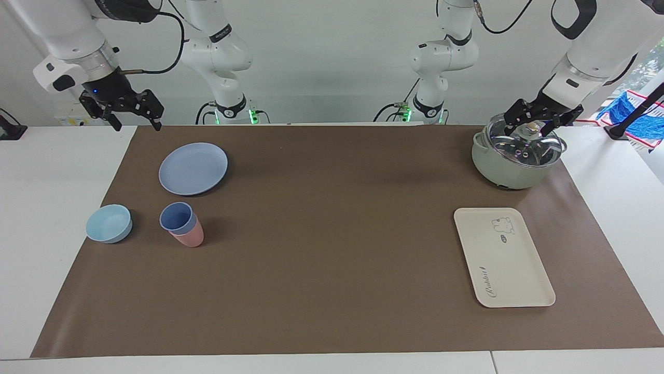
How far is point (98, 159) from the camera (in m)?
1.123
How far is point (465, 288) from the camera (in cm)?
88.1
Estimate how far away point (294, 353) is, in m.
0.779
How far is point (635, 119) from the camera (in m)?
1.203
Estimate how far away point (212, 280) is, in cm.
88.1
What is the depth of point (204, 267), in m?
0.901
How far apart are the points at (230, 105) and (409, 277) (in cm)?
92.5
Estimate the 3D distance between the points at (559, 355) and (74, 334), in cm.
120.7
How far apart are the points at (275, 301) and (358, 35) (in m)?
1.344
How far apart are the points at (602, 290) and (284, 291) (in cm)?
88.5
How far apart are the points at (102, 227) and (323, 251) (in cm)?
66.9
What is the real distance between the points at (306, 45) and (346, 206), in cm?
101.7
